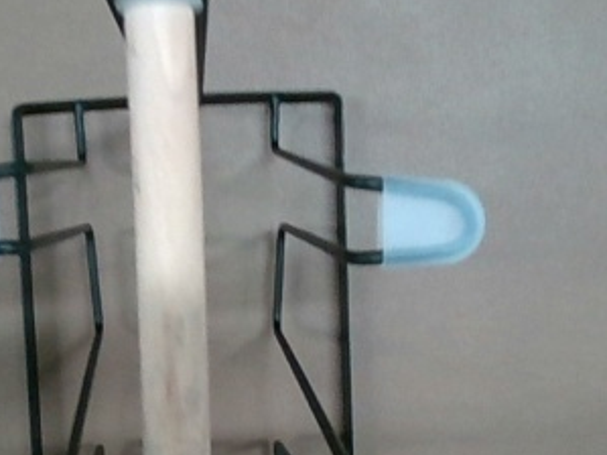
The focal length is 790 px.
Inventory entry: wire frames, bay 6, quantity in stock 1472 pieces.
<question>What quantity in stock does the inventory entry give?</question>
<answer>1472 pieces</answer>
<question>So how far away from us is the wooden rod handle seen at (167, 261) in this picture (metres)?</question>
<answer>About 0.169 m.</answer>
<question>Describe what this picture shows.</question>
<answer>A pale wooden rod lies across a black wire frame, which has a rounded, light blue cover on a loop at its right side, against a plain greyish-brown surface.</answer>
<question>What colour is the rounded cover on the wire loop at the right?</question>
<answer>The rounded cover is light blue.</answer>
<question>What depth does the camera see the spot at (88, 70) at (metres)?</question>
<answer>About 0.313 m.</answer>
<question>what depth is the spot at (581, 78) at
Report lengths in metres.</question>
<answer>About 0.338 m.</answer>
